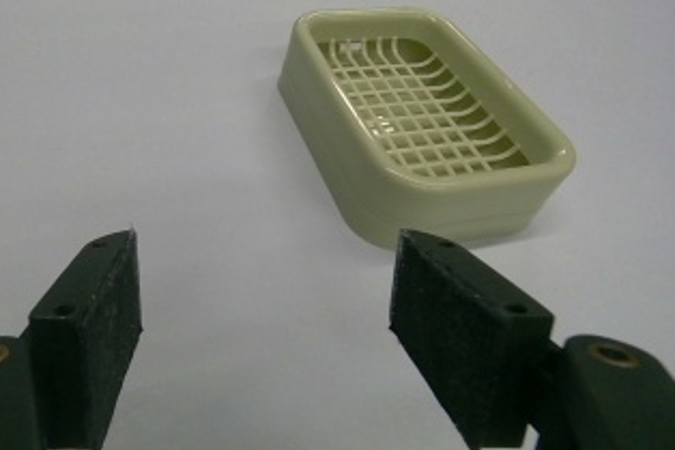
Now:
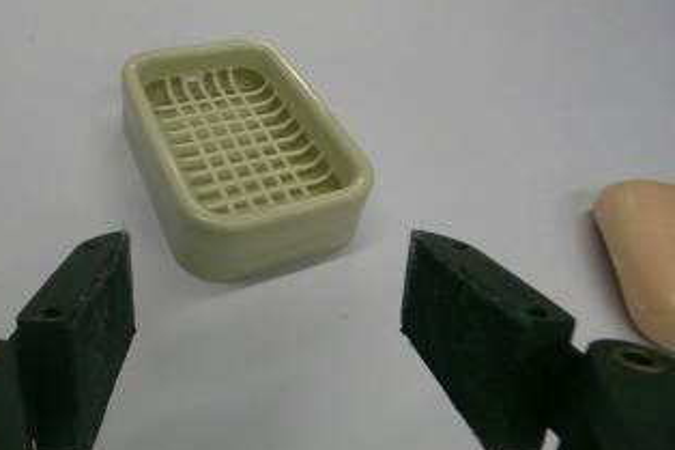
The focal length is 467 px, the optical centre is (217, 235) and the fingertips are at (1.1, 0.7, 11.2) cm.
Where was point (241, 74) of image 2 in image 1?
[405, 45]
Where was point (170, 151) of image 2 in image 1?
[355, 108]
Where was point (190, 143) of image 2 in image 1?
[361, 106]
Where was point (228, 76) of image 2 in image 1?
[392, 46]
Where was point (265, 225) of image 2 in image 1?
[455, 191]
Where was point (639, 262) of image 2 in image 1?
out of view
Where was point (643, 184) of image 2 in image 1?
out of view
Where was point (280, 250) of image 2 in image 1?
[463, 223]
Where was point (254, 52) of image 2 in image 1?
[423, 22]
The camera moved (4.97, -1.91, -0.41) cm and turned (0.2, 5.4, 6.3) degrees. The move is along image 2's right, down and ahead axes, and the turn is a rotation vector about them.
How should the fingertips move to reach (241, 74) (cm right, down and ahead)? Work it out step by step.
Match in image 1: (405, 45)
Lens distortion: small
Corrected for the turn = (405, 45) rotated by (-0.2, -5.4, -6.3) degrees = (335, 36)
Disparity in x = 335 - 241 = 94 px
Pixels from centre = 335 - 217 = 118 px
Depth = (focal length * move right - pixels from centre * move ahead) / disparity = (467 * 4.97 - 118 * (-0.41)) / 94 = (2320.99 - (-48.38)) / 94 = 2369.37 / 94 = 25.2 cm
Right of the camera = (x - centre x) * depth / focal length = (241 - 217) * 25.2 / 467 = 1.3 cm
Down from the camera = (y - centre y) * depth / focal length = (74 - 235) * 25.2 / 467 = -8.7 cm
Offset = (right, down, depth) - fingertips = (1.3, -8.7, 25.2) - (1.1, 0.7, 11.2) = (0.2, -9.4, 14.0) cm
Between the fingers? no
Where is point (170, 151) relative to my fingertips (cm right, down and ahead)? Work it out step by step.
Match in image 1: (355, 108)
Lens distortion: small
Corrected for the turn = (355, 108) rotated by (-0.2, -5.4, -6.3) degrees = (294, 101)
Disparity in x = 294 - 170 = 124 px
Pixels from centre = 294 - 217 = 77 px
Depth = (focal length * move right - pixels from centre * move ahead) / disparity = (467 * 4.97 - 77 * (-0.41)) / 124 = (2320.99 - (-31.57)) / 124 = 2352.56 / 124 = 19.0 cm
Right of the camera = (x - centre x) * depth / focal length = (170 - 217) * 19.0 / 467 = -1.9 cm
Down from the camera = (y - centre y) * depth / focal length = (151 - 235) * 19.0 / 467 = -3.4 cm
Offset = (right, down, depth) - fingertips = (-1.9, -3.4, 19.0) - (1.1, 0.7, 11.2) = (-3.0, -4.1, 7.8) cm
Between the fingers? no
